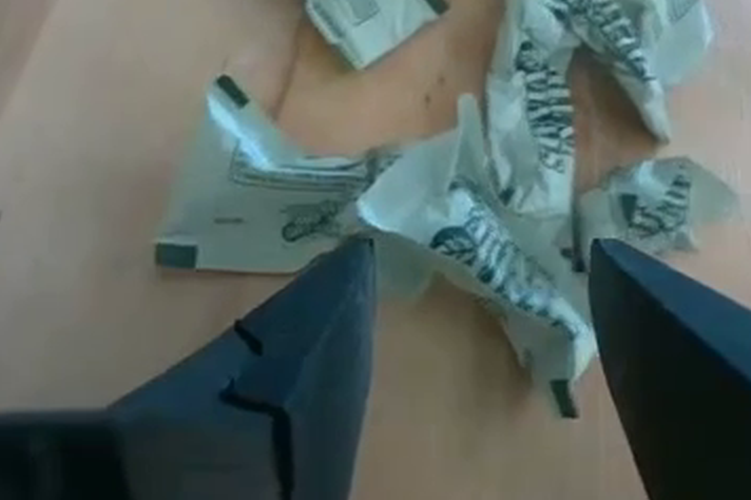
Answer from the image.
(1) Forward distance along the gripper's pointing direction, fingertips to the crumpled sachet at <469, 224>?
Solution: 13 mm.
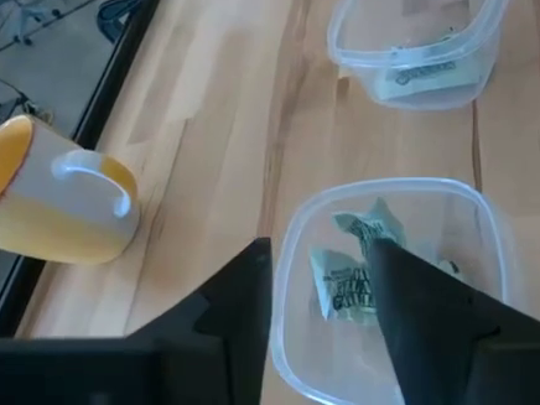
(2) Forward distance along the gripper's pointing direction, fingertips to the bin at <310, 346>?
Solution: 66 mm.
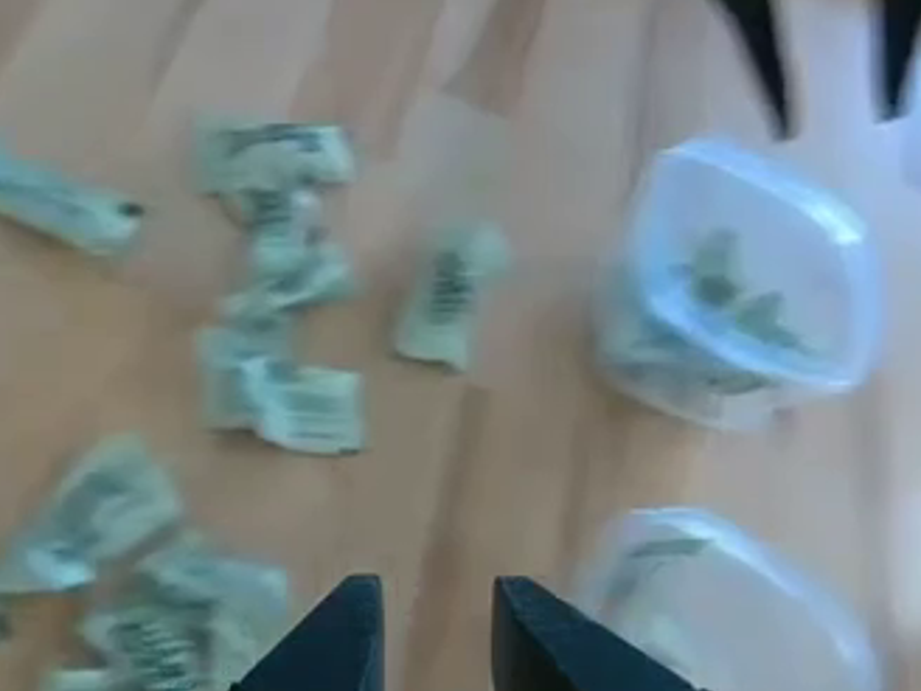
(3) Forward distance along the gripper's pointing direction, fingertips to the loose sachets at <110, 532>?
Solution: 121 mm.
